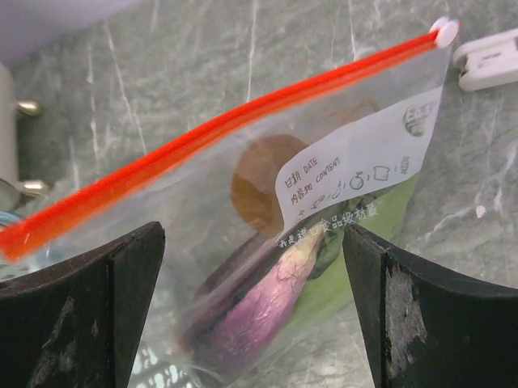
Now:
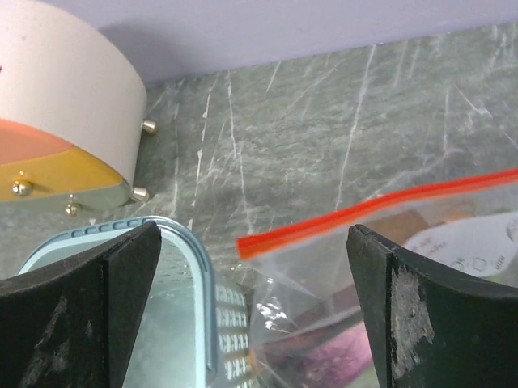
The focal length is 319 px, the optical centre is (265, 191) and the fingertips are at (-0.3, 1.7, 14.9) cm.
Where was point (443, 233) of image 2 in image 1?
[332, 145]
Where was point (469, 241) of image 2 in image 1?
[365, 147]
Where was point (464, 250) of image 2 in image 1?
[362, 161]
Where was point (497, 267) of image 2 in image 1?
[403, 171]
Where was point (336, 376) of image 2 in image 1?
[248, 341]
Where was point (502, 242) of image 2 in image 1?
[403, 139]
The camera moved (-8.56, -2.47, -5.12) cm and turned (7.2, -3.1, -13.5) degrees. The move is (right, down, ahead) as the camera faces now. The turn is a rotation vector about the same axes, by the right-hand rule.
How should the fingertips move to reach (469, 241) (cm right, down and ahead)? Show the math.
Match in image 1: (365, 147)
Lens distortion: small
Corrected for the turn = (365, 147) rotated by (-7.2, 3.1, 13.5) degrees = (387, 213)
Parallax in x = 387 - 469 = -82 px
Pixels from centre = 387 - 265 = 122 px
Depth = (focal length × move right - pixels from centre × move ahead) / parallax = (319 × (-8.56) - 122 × (-5.12)) / (-82) = (-2730.64 - (-624.64)) / (-82) = -2106 / (-82) = 25.7 cm
Right of the camera ≈ 16.7 cm
Down from the camera ≈ 4.0 cm
Offset = (right, down, depth) - fingertips = (16.7, 4.0, 25.7) - (-0.3, 1.7, 14.9) = (17.0, 2.3, 10.8) cm
Between the fingers? no
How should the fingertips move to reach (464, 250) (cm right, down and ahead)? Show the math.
Match in image 1: (362, 161)
Lens distortion: small
Corrected for the turn = (362, 161) rotated by (-7.2, 3.1, 13.5) degrees = (381, 227)
Parallax in x = 381 - 464 = -83 px
Pixels from centre = 381 - 265 = 116 px
Depth = (focal length × move right - pixels from centre × move ahead) / parallax = (319 × (-8.56) - 116 × (-5.12)) / (-83) = (-2730.64 - (-593.92)) / (-83) = -2136.72 / (-83) = 25.7 cm
Right of the camera ≈ 16.3 cm
Down from the camera ≈ 4.9 cm
Offset = (right, down, depth) - fingertips = (16.3, 4.9, 25.7) - (-0.3, 1.7, 14.9) = (16.6, 3.2, 10.8) cm
Between the fingers? no
